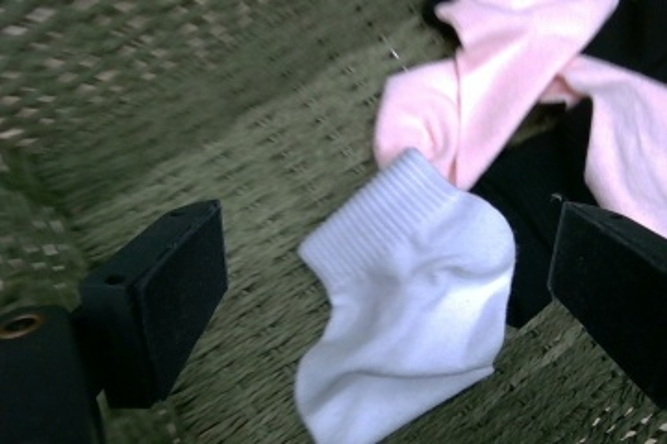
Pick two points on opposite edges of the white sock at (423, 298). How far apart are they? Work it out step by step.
Physical size ≈ 7.4 cm
Opposite edges: (328, 295), (506, 301)
Apparent size = √((506 − 328)² + (301 − 295)²) = 178 px
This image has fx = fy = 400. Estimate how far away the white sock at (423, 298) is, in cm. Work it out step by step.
Depth = focal length × physical size ÷ apparent size = 400 × 7.4 ÷ 178 = 16.6 cm
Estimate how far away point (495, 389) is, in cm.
19.3
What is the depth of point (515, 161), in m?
0.195
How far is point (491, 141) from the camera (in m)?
0.193
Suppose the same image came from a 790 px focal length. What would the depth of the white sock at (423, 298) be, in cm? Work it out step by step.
Depth = focal length × physical size ÷ apparent size = 790 × 7.4 ÷ 178 = 32.8 cm
